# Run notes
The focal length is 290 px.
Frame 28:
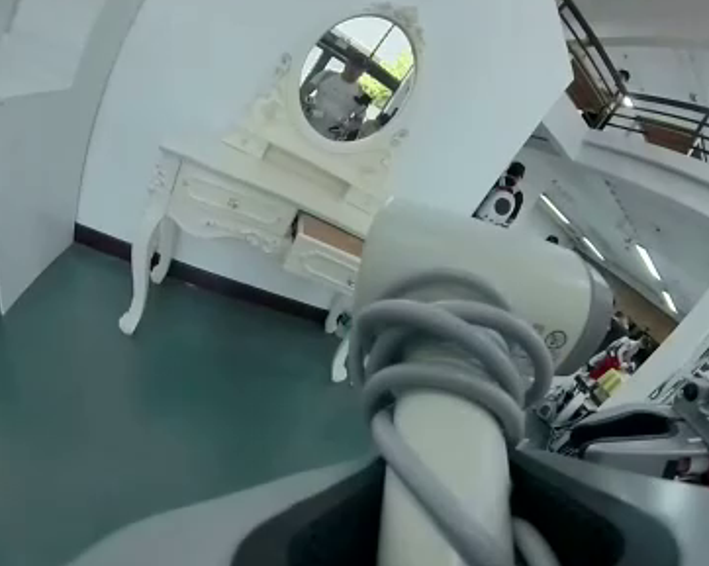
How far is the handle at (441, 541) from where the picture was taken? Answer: about 0.06 meters
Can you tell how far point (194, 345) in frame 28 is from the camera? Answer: about 1.31 meters
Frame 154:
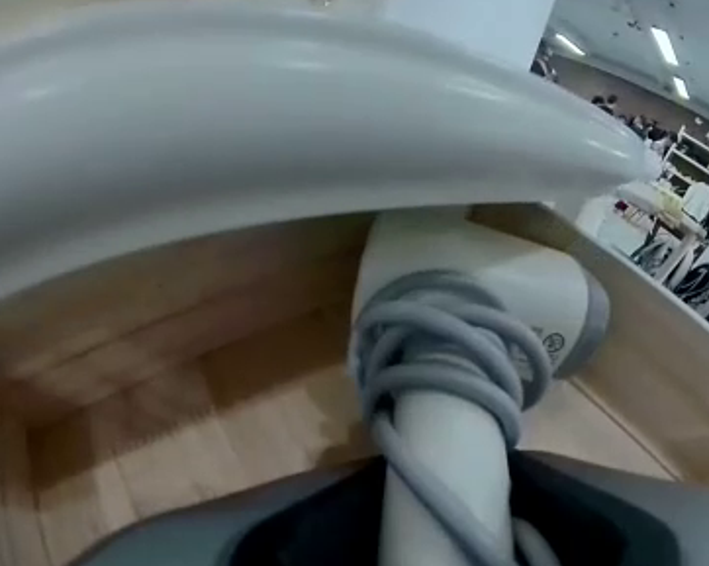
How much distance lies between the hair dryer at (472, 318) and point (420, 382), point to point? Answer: about 0.03 meters
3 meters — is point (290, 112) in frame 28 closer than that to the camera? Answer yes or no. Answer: yes
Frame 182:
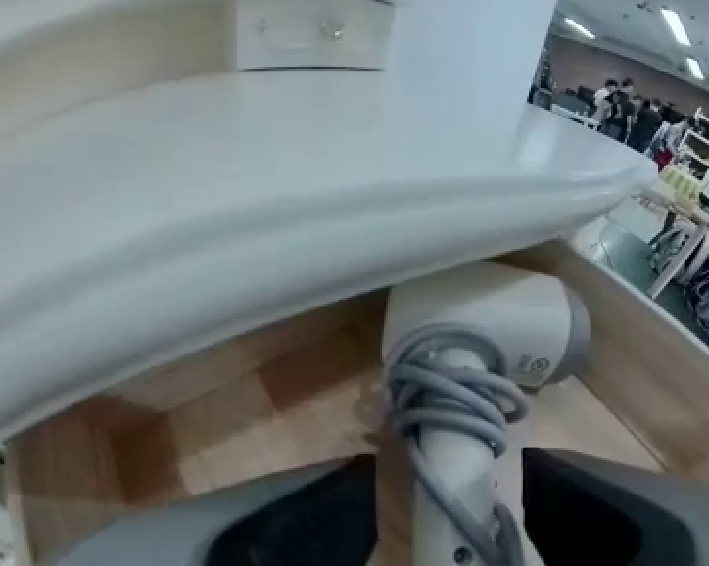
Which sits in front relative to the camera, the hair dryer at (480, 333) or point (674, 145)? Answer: the hair dryer at (480, 333)
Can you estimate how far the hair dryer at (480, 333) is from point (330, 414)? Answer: about 0.10 meters
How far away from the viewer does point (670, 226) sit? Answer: about 1.35 meters
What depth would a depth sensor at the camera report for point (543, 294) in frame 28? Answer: about 0.11 meters
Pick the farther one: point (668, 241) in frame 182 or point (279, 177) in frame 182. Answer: point (668, 241) in frame 182
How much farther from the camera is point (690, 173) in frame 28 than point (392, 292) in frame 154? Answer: 1.32 meters
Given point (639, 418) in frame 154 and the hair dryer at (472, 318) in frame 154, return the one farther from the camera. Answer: point (639, 418) in frame 154
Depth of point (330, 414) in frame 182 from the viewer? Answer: about 0.17 meters
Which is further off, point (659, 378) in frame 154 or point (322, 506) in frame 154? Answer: point (659, 378) in frame 154
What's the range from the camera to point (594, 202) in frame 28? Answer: about 3.60 meters
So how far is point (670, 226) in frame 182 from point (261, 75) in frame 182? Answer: about 2.55 meters
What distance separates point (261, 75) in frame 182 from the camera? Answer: about 0.27 meters
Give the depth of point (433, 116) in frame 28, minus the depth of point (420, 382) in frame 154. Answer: 1.25 meters
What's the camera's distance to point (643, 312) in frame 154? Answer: about 0.12 meters
